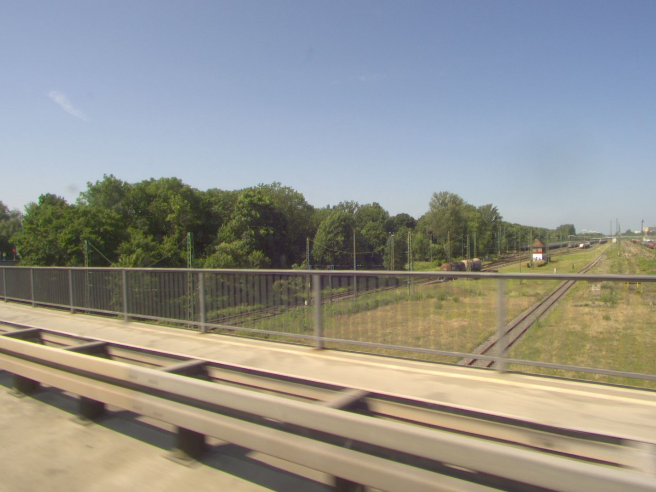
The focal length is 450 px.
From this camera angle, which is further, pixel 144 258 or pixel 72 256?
pixel 144 258

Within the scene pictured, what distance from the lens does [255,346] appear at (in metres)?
43.0

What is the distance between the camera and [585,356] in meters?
35.9

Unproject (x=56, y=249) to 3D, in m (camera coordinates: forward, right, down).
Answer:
(68.60, -39.82, 0.60)

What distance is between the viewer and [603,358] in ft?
118

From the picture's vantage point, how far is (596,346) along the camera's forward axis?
39665 mm

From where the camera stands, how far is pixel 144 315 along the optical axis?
27.5 ft

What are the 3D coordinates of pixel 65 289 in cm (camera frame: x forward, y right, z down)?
(1062, -599, 97)

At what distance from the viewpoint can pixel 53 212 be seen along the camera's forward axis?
243ft

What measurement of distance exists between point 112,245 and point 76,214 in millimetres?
7116

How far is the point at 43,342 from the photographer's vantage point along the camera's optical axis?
4784 millimetres

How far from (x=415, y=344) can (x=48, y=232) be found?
60.1 metres

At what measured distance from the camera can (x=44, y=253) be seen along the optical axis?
65433 millimetres

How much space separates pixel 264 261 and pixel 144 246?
1988 centimetres

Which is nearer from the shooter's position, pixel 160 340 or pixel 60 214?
pixel 160 340

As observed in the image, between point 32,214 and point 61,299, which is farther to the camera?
point 32,214

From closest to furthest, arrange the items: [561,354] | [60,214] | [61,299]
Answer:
[61,299], [561,354], [60,214]

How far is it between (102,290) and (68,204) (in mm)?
77233

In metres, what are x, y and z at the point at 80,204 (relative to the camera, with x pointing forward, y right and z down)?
(77.41, -41.05, -6.50)

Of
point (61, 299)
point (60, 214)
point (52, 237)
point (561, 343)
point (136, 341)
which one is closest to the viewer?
point (136, 341)

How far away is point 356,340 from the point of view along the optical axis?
151ft

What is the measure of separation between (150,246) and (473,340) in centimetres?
5585

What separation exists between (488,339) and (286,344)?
20705 millimetres
